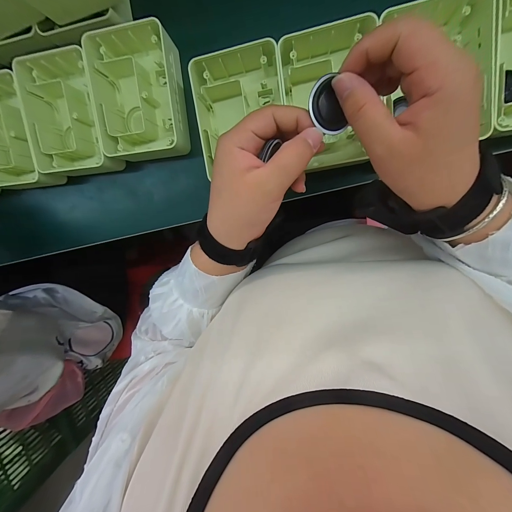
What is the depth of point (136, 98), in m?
0.295
